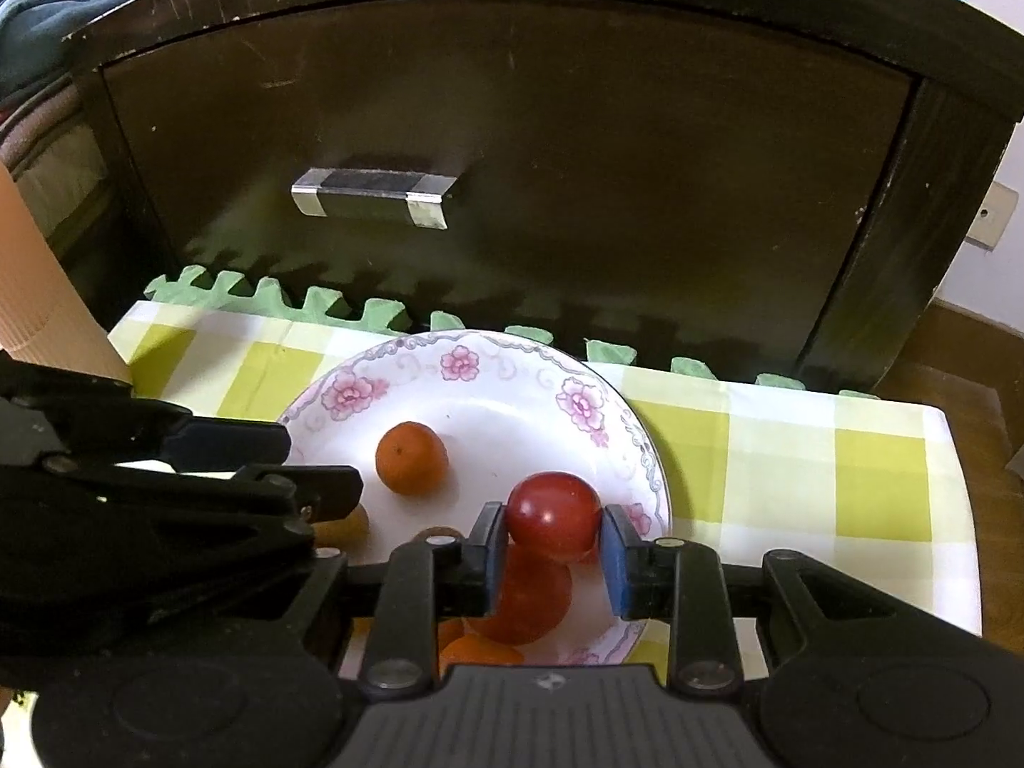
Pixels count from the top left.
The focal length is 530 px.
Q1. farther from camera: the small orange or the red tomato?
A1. the small orange

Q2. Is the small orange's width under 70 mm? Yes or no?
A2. Yes

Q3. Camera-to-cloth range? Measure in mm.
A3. Depth: 234 mm.

